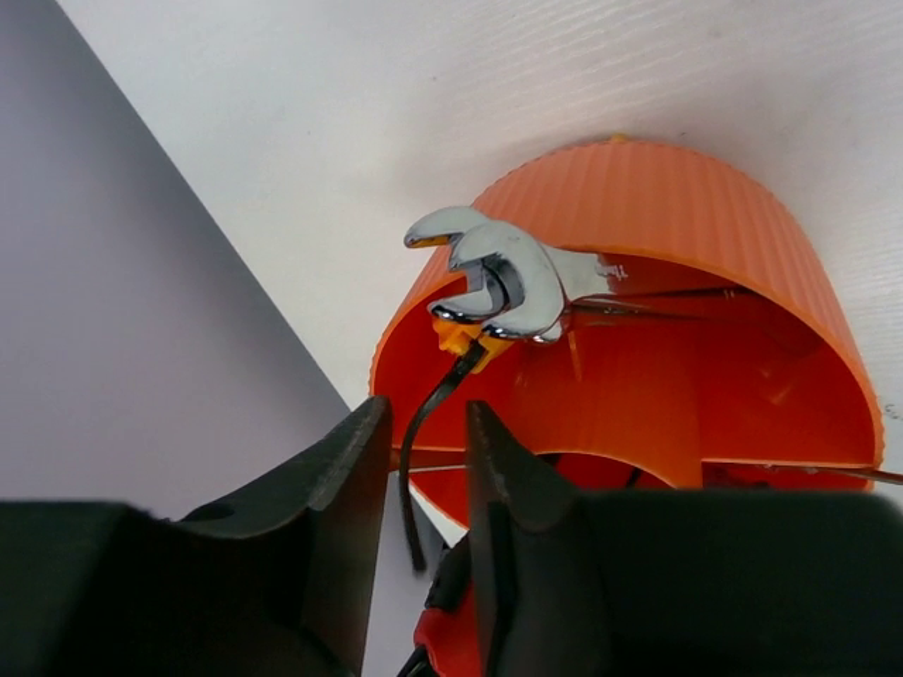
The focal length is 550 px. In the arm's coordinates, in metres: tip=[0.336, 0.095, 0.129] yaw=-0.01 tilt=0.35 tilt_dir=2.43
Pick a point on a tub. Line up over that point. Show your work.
Tub: pixel (663, 198)
Where the gripper would land: (506, 228)
Offset right in the image ≈ 0.053 m
Offset up in the image ≈ 0.049 m
Image right, in the arm's axes = (cos(yaw), sin(yaw)) = (cos(-0.01), sin(-0.01)) = (1.000, -0.010)
Image up, in the arm's axes = (-sin(yaw), cos(yaw)) = (0.010, 1.000)
Move = offset right × image right + offset up × image up = 0.053 × (1.000, -0.010) + 0.049 × (0.010, 1.000) = (0.053, 0.048) m
Target = tip + move = (0.336, 0.095) + (0.053, 0.048) = (0.389, 0.143) m
Length of the move = √(0.053² + 0.048²) = 0.072 m
Lined up before the move (within 0.02 m)? 0.072 ≥ 0.02, so no
